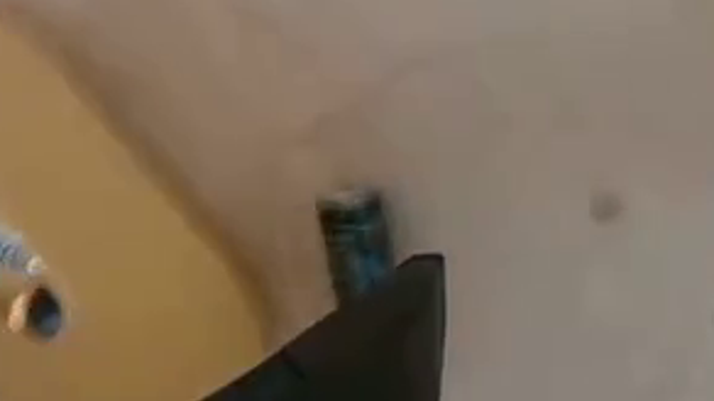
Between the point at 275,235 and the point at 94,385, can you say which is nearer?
the point at 94,385

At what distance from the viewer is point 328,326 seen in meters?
0.08

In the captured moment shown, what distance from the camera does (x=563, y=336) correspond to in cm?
16.9

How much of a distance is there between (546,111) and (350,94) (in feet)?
0.14

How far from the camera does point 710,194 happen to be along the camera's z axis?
0.15 m

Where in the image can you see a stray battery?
[353, 240]

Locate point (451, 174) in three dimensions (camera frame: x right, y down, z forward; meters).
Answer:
(0.020, -0.005, 0.169)

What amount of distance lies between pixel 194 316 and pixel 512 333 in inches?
2.58

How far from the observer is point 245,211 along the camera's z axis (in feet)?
0.62

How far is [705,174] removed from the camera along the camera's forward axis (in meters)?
0.15

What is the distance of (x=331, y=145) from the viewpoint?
0.18 metres

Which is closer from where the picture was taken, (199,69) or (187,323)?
(187,323)

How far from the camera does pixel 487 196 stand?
16.7 centimetres

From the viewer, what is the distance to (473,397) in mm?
180

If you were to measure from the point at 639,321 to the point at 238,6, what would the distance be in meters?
0.11

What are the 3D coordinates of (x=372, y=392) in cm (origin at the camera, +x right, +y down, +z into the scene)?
(0.2, 1.7, 7.2)

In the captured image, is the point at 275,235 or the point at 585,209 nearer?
the point at 585,209
